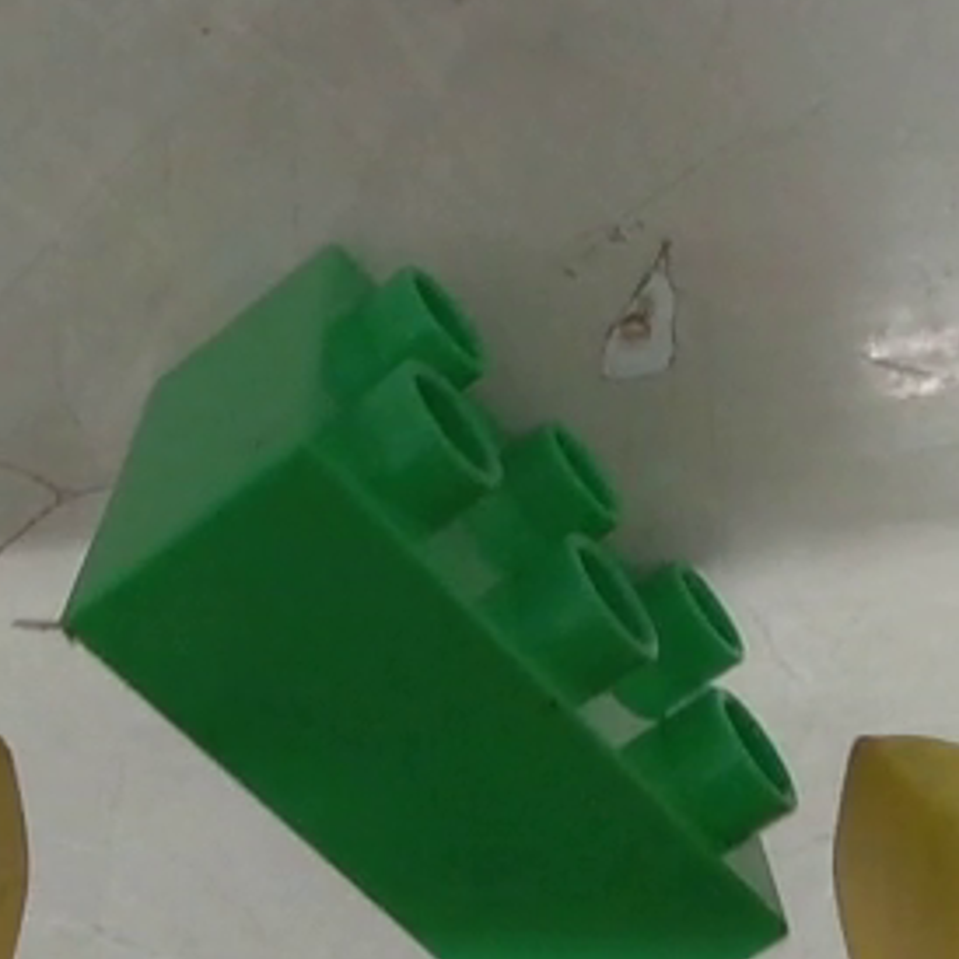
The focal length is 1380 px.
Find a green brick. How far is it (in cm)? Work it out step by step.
Position in the image: (365, 593)
Opposite edges: (289, 821), (600, 544)
Size in the image = √((600 − 289)² + (821 − 544)²) = 416 px
True size ≈ 2.6 cm
Depth = focal length × true size ÷ size in the image = 1380 × 2.6 ÷ 416 = 8.6 cm
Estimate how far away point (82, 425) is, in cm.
10.9
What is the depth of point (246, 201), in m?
0.103
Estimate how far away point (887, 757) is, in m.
0.086
